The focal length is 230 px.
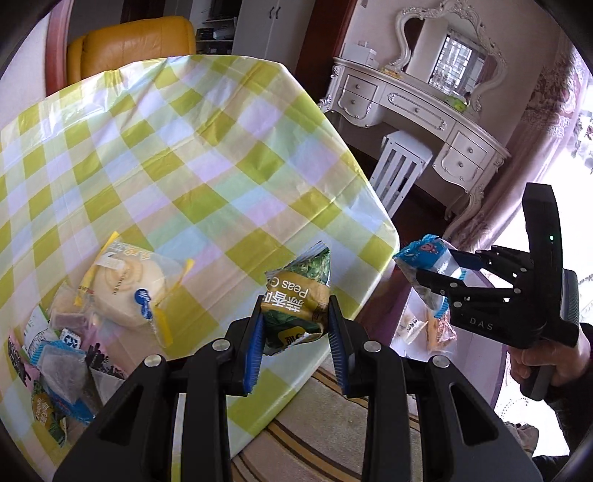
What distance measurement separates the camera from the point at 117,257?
0.489ft

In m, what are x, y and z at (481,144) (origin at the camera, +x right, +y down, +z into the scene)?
(0.993, -0.555, 0.839)

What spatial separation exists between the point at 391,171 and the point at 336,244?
1.03 m

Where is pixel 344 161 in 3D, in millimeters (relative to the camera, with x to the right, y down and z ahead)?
(69, -124, 313)

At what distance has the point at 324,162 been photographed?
32.0 centimetres

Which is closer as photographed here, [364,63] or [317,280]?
[317,280]

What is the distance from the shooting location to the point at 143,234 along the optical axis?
225mm

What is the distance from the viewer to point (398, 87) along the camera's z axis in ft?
3.14

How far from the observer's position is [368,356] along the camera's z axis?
0.07m

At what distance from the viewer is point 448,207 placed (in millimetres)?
1528

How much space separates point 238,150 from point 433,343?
1.578 feet

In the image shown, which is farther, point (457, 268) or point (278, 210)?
point (278, 210)

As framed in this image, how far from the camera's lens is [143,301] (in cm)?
13.7

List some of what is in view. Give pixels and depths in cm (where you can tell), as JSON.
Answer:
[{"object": "desk", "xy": [208, 156], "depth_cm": 32.3}, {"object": "white dressing table", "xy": [408, 108], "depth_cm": 101.1}, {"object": "slatted stool", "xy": [400, 163], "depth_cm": 105.6}, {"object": "clear wrapper", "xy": [126, 282]}]

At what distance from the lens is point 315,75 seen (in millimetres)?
1232

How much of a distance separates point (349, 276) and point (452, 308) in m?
0.13

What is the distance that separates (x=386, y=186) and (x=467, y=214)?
554mm

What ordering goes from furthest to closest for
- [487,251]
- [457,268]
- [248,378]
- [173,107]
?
1. [173,107]
2. [457,268]
3. [487,251]
4. [248,378]
